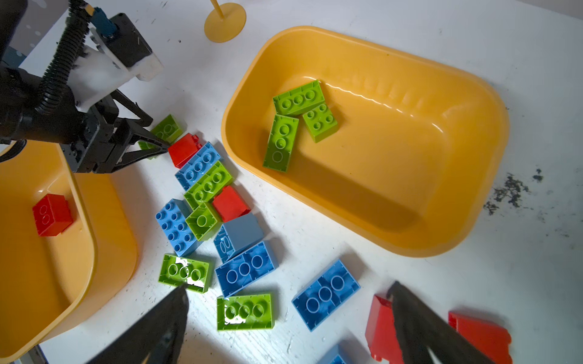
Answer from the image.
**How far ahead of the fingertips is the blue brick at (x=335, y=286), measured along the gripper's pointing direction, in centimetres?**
approx. 7.7 centimetres

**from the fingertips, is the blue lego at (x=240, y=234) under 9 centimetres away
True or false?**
false

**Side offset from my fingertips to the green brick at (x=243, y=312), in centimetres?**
left 5.0 centimetres

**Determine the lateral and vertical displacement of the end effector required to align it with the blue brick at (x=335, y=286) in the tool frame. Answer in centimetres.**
right 4.7 centimetres, then down 9.7 centimetres

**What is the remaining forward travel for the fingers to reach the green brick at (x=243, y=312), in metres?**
approx. 0.079 metres

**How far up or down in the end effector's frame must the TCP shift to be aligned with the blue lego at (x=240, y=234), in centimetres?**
down 6.6 centimetres

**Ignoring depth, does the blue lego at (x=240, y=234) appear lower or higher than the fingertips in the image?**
higher

